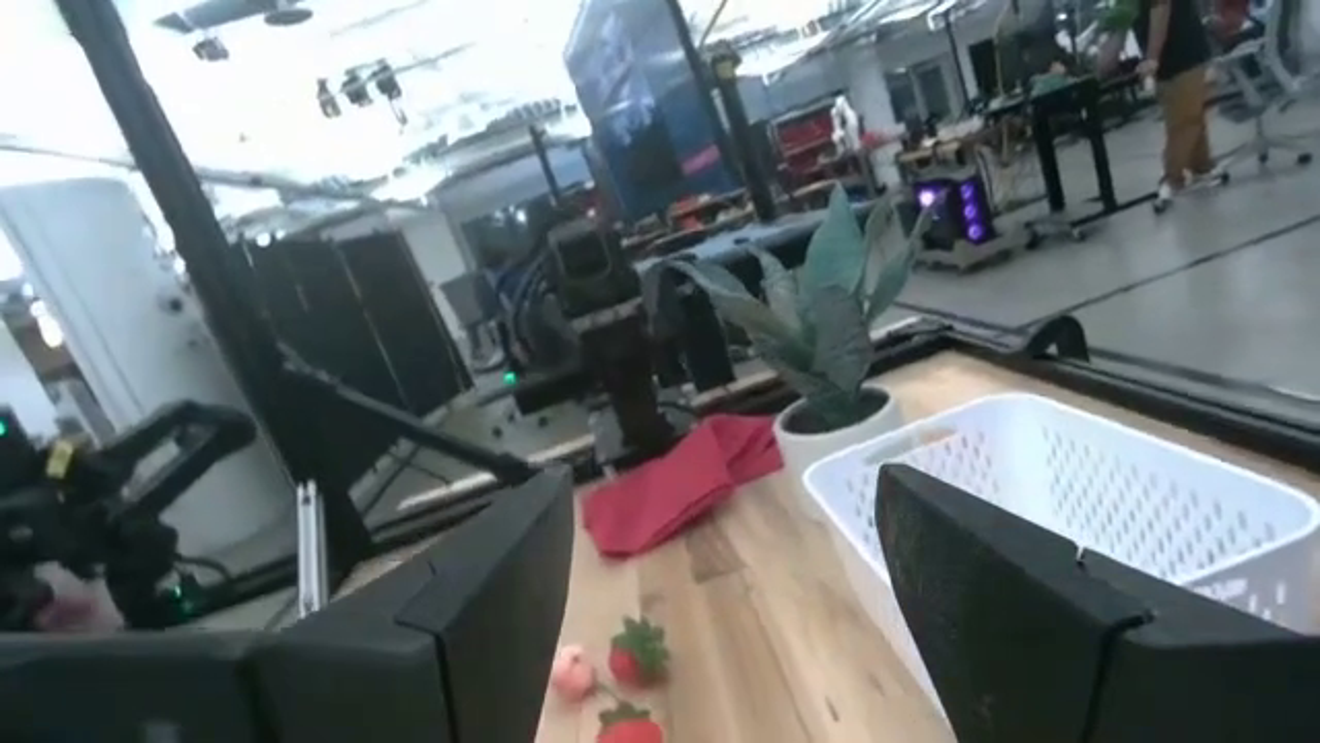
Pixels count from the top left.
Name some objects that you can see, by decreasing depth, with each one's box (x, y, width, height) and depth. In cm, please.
office chair: [1217, 0, 95, 167]; 440.9 cm
black desk: [986, 76, 169, 153]; 433.7 cm
large monitor screen: [565, 0, 171, 221]; 120.8 cm
red cloth: [584, 415, 200, 142]; 61.1 cm
potted green plant: [644, 186, 288, 297]; 47.0 cm
pink round object: [549, 646, 47, 58]; 40.6 cm
red strawberry: [608, 617, 60, 70]; 39.9 cm
white plastic basket: [804, 394, 516, 312]; 28.8 cm

